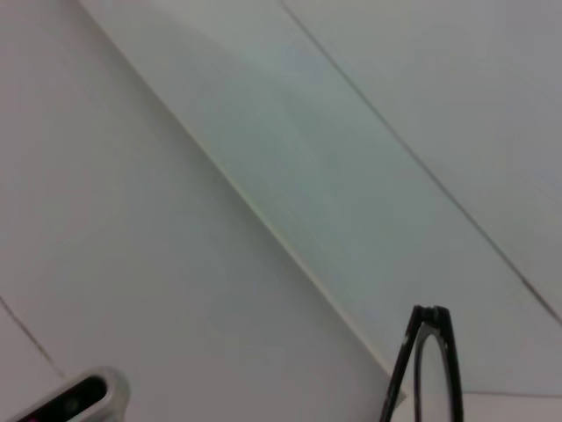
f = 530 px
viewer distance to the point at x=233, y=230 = 0.846 metres.
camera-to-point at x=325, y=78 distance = 0.546 metres.
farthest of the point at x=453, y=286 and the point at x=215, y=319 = The point at x=215, y=319.
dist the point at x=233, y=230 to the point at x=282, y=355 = 0.209 metres.
